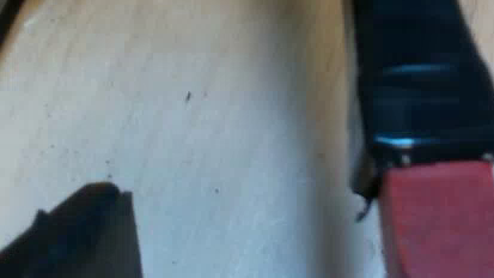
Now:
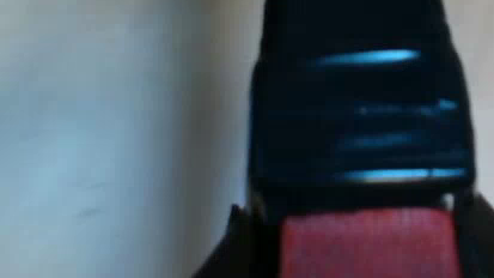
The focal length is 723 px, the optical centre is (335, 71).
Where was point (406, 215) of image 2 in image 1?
moved
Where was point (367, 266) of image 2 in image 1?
moved
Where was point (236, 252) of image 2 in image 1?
on the gripper
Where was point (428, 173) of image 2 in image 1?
moved
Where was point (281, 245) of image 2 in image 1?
on the gripper
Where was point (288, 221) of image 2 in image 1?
on the gripper
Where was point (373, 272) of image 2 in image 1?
moved
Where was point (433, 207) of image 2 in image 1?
on the gripper
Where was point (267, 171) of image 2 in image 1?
on the gripper
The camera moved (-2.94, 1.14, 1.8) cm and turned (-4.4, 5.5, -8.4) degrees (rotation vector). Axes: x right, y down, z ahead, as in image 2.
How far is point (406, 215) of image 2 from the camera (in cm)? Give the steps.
Same point in image 1: it moved, so can't triangulate
Depth ≈ 8.1 cm
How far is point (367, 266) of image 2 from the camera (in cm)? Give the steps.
Same point in image 1: it moved, so can't triangulate
Depth ≈ 7.9 cm
